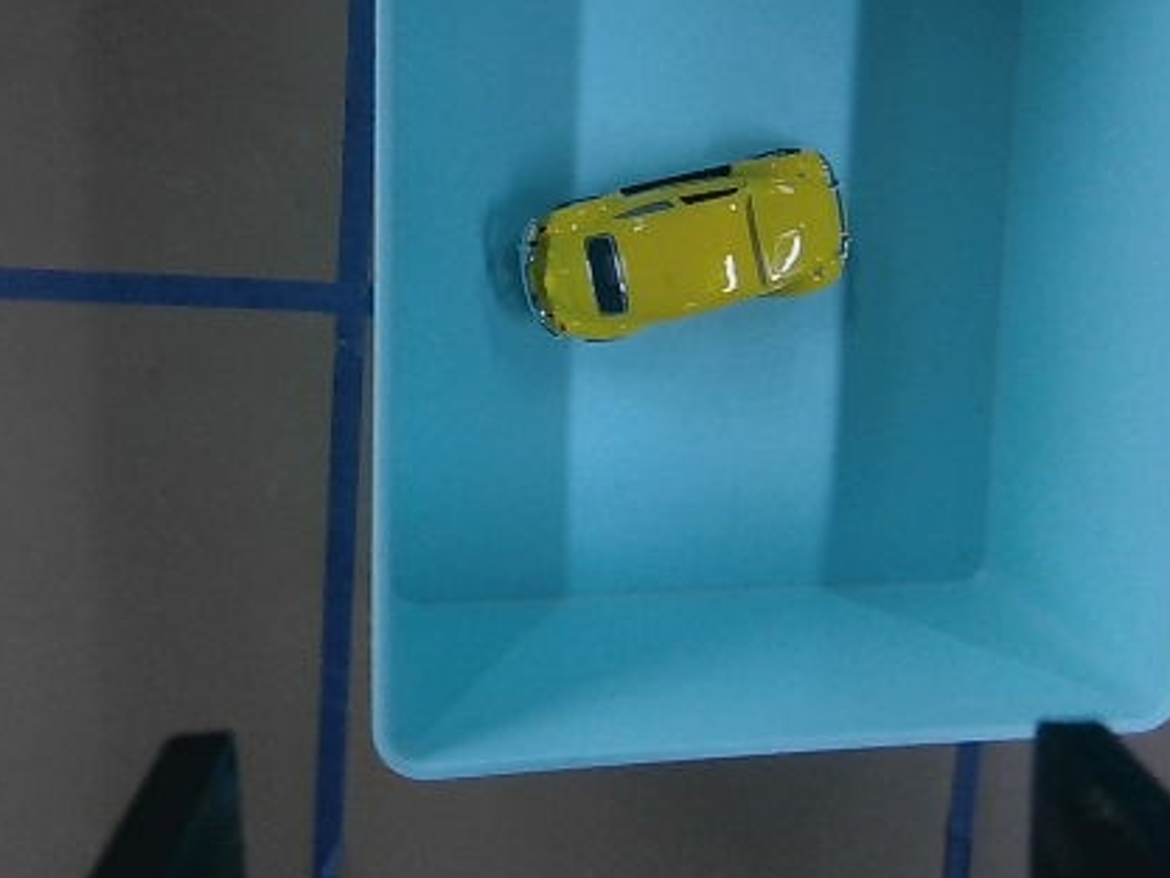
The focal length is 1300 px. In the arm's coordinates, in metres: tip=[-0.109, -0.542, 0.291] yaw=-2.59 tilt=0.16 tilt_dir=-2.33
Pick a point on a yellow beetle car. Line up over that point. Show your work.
Yellow beetle car: at (671, 248)
Spot straight below the gripper: (442, 415)
Offset right in the picture ≈ 0.070 m
Offset up in the picture ≈ 0.056 m
Picture right, in the arm's axes = (cos(yaw), sin(yaw)) = (cos(-2.59), sin(-2.59)) = (-0.852, -0.524)
Picture up, in the arm's axes = (-sin(yaw), cos(yaw)) = (0.524, -0.852)
Move = offset right × picture right + offset up × picture up = 0.070 × (-0.852, -0.524) + 0.056 × (0.524, -0.852) = (-0.030, -0.084) m
Target = tip + move = (-0.109, -0.542) + (-0.030, -0.084) = (-0.139, -0.626) m
Distance to move = √((-0.030)² + (-0.084)²) = 0.089 m
Lined up before the move (within 0.02 m)? 0.089 ≥ 0.02, so no
